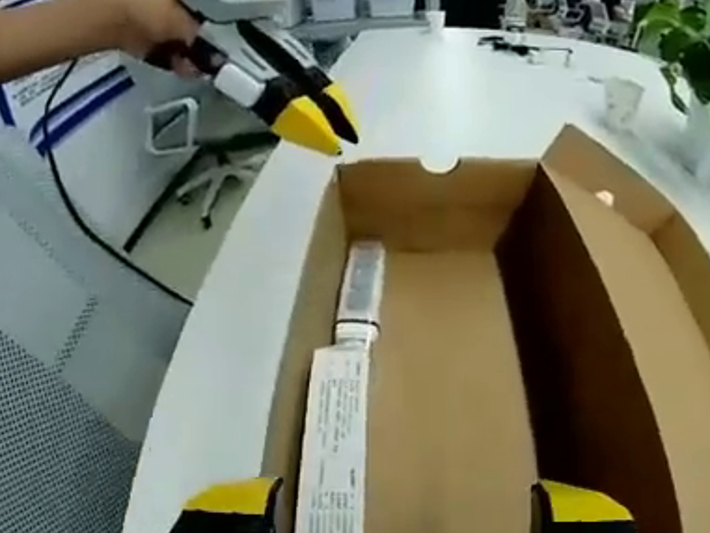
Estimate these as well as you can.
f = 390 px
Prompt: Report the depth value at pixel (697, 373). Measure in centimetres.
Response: 16.8 cm

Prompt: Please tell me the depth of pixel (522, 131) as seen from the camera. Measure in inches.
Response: 19.9 in

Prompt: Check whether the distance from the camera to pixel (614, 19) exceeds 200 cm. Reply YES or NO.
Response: YES

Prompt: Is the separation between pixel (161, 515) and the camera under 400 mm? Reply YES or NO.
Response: YES

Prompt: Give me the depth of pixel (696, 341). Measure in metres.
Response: 0.201 m

